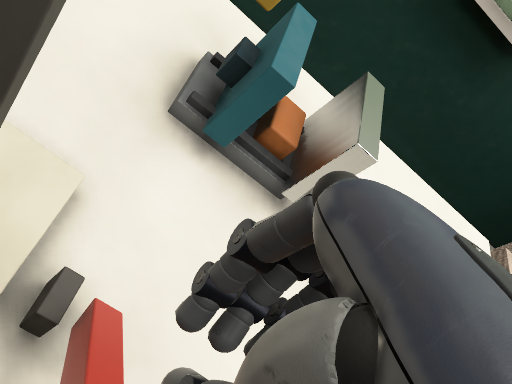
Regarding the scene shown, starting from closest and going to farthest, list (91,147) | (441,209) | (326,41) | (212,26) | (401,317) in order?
(401,317) < (91,147) < (212,26) < (441,209) < (326,41)

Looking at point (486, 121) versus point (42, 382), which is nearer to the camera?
point (42, 382)

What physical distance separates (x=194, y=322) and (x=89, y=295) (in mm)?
338

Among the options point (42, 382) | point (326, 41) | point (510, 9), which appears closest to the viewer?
point (42, 382)

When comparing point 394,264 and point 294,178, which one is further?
point 294,178

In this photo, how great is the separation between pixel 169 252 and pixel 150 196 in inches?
2.94

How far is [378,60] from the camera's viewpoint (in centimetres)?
233.2

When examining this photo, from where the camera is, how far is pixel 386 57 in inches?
90.99

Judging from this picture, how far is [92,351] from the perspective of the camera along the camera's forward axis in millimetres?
335

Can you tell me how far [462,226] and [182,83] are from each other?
0.770 metres

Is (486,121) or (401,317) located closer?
(401,317)

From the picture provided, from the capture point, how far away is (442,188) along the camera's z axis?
279.3 centimetres

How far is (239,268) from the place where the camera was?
0.176 m

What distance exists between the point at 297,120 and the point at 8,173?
0.417 m

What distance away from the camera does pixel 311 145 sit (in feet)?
2.387

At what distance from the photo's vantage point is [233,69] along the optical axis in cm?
65.2

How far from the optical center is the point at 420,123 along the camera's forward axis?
2523 mm

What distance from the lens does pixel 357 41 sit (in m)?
2.289

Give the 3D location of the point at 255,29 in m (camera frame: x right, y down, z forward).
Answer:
(-0.001, -0.317, 0.929)

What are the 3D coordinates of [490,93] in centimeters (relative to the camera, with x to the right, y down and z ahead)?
(114.0, -47.9, 231.3)

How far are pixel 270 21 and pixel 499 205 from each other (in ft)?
5.559

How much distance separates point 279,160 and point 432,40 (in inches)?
70.89

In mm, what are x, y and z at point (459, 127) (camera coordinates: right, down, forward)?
(1063, -337, 2484)
